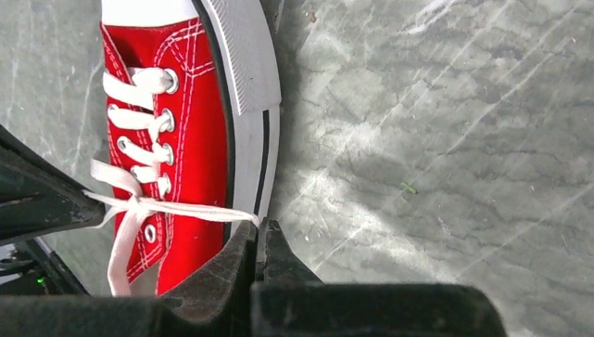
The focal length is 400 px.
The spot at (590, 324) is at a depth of 12 centimetres.
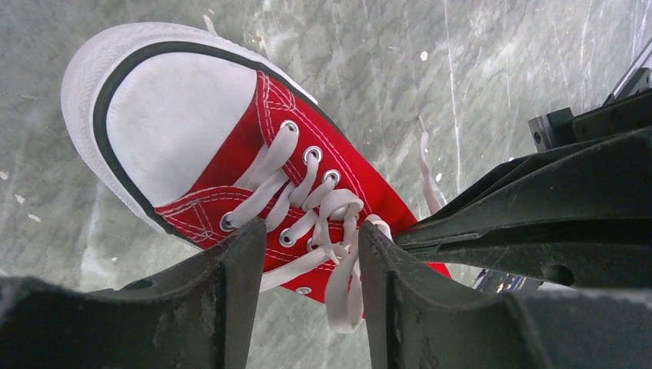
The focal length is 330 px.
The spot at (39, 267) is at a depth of 14 centimetres.
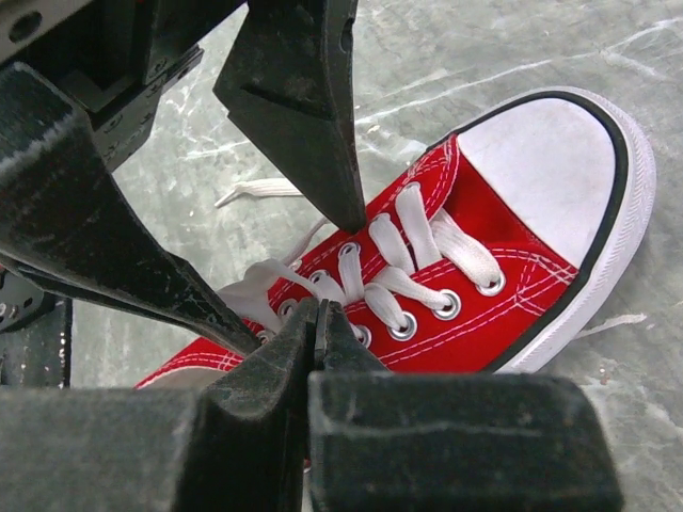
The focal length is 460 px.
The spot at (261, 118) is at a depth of 16 centimetres.
